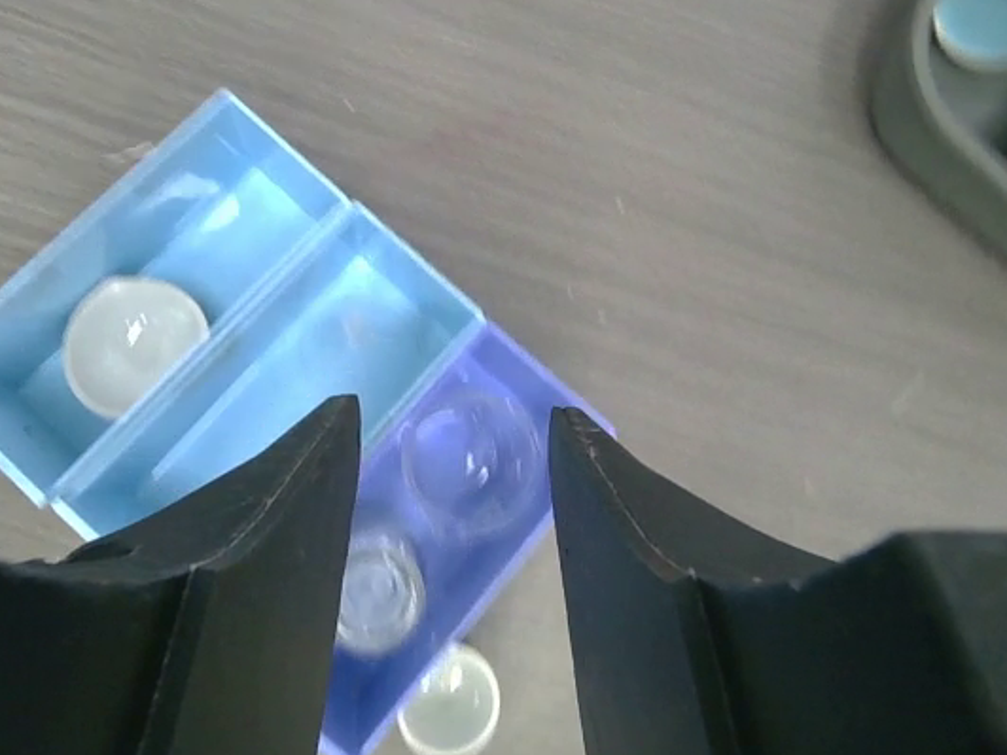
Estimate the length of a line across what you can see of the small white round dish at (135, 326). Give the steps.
True size: about 6.4 cm
Opposite edges: (70, 386), (178, 288)
Apparent size = sqrt((178 - 70)^2 + (386 - 288)^2) = 146 px
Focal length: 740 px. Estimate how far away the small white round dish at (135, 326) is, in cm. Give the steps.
Distance = focal length * true size / apparent size = 740 * 6.4 / 146 = 32.4 cm
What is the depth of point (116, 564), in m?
0.07
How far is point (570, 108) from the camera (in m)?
0.41
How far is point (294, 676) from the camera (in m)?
0.10
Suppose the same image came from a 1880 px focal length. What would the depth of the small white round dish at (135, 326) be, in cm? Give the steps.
Distance = focal length * true size / apparent size = 1880 * 6.4 / 146 = 82.4 cm
